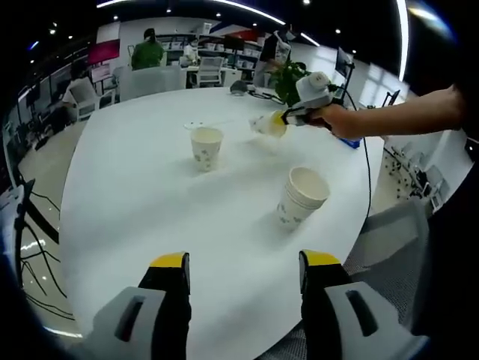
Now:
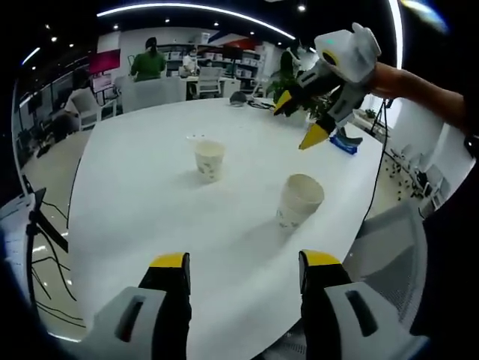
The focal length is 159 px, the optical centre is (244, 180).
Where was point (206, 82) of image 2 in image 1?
[207, 72]
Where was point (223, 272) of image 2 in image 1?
[218, 270]
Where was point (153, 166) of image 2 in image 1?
[148, 154]
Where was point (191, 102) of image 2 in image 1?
[190, 90]
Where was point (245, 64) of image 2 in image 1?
[246, 55]
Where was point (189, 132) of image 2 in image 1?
[187, 120]
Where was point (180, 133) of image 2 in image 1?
[178, 121]
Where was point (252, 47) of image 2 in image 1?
[254, 39]
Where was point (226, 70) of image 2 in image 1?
[227, 60]
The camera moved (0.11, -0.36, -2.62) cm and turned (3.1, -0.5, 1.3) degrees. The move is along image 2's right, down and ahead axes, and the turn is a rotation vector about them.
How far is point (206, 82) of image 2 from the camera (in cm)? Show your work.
Same point in image 1: (207, 72)
Lens distortion: too large to triangulate
Estimated depth ≈ 234.8 cm
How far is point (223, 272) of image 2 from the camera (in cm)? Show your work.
Same point in image 1: (218, 270)
Lens distortion: too large to triangulate
Estimated depth ≈ 23.8 cm
